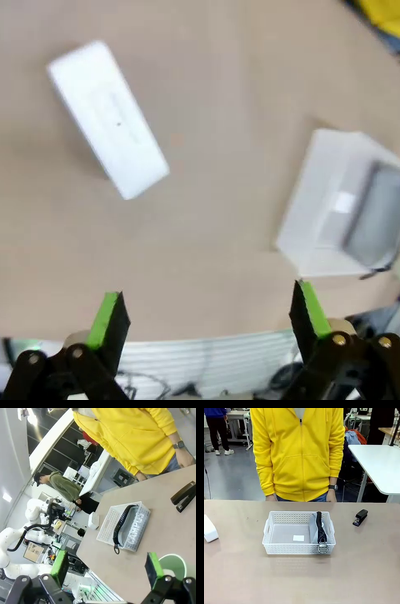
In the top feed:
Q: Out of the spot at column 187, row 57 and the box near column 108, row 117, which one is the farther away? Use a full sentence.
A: Looking at the spot at column 187, row 57 and the box near column 108, row 117, the one further back is the spot at column 187, row 57.
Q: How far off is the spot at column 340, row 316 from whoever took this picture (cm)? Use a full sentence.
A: The distance between the lens and the spot at column 340, row 316 is 69.8cm.
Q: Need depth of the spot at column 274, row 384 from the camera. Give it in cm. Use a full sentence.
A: The z-distance from the camera to the spot at column 274, row 384 is 101.5cm.
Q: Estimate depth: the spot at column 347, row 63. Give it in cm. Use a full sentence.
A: The range from the camera to the spot at column 347, row 63 is 41.2cm.
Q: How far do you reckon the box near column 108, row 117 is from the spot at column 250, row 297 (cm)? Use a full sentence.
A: Between the box near column 108, row 117 and the spot at column 250, row 297, the distance is 39.0cm.
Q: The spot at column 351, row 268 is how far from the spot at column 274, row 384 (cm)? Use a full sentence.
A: The segment joining the spot at column 274, row 384 and the spot at column 351, row 268 has a length of 79.8cm.
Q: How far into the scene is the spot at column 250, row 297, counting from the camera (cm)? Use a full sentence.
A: Along the camera's viewing axis, the spot at column 250, row 297 is 49.5cm out.
